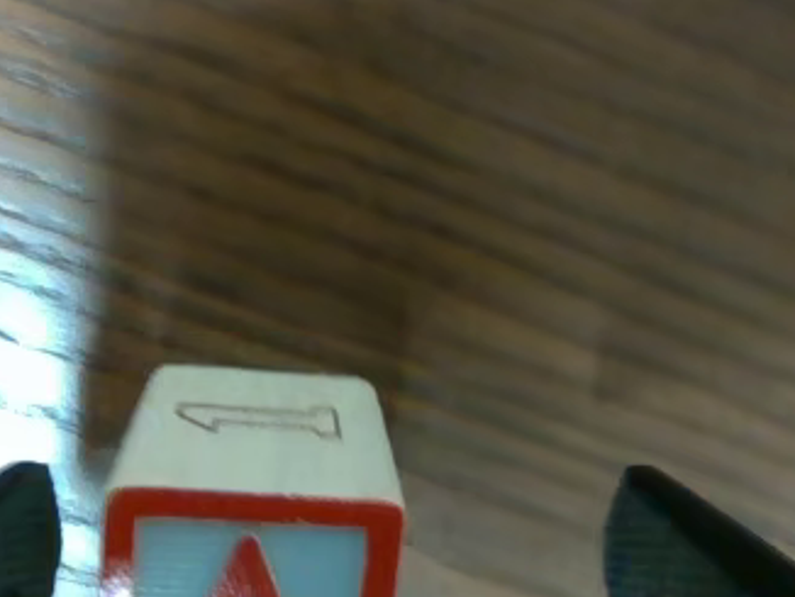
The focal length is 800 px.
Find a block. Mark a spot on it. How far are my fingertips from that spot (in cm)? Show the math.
Where the fingertips would meet: at (316, 504), depth ≈ 9.5 cm
Block: at (252, 512), depth ≈ 7.7 cm
Ahead = object depth - fingertip depth = 7.7 - 9.5 = -1.8 cm
Right of the fingertips ≈ -0.6 cm
Down from the fingertips ≈ -0.6 cm
Straight-line distance = √(ahead² + right² + down²) = √((-1.8)² + (-0.6)² + (-0.6)²) = 2.0 cm
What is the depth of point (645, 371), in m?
0.111
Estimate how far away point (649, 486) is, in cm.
8.5
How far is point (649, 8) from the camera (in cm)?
10.1
